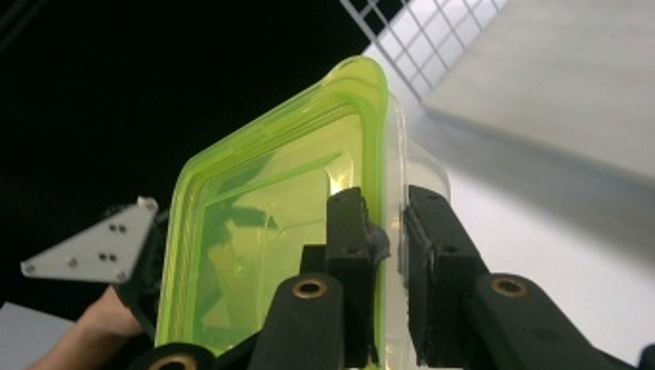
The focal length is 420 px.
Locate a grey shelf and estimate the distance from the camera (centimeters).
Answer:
(613,75), 26.4 centimeters

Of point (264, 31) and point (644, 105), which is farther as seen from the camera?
point (264, 31)

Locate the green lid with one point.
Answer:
(251, 227)

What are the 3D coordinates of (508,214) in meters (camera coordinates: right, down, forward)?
(0.124, 0.020, 0.276)

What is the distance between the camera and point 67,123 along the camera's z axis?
41.70 inches

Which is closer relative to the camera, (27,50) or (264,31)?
(27,50)

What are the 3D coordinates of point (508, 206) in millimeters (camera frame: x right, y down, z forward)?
(125, 15, 280)

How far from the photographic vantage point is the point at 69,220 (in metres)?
1.154

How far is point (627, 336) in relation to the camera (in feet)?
0.633

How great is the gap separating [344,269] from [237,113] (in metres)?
1.168

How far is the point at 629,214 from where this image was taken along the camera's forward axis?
0.734 feet

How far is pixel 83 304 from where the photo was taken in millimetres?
1267

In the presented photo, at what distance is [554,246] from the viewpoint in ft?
0.793

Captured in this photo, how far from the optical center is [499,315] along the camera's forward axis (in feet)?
0.201

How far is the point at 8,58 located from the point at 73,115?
0.167 metres

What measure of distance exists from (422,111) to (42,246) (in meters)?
1.176

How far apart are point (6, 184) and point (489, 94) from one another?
1.182 meters

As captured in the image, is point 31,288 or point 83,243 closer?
point 83,243

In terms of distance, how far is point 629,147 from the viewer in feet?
0.753
